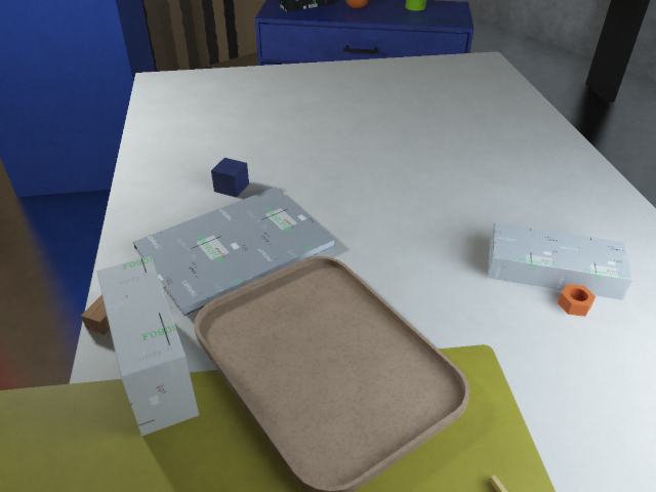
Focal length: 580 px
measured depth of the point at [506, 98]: 126.6 centimetres
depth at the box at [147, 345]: 59.5 centimetres
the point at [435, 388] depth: 67.8 centimetres
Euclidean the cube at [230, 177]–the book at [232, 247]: 15.1 centimetres
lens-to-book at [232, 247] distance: 85.6 centimetres
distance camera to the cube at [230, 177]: 95.3 centimetres
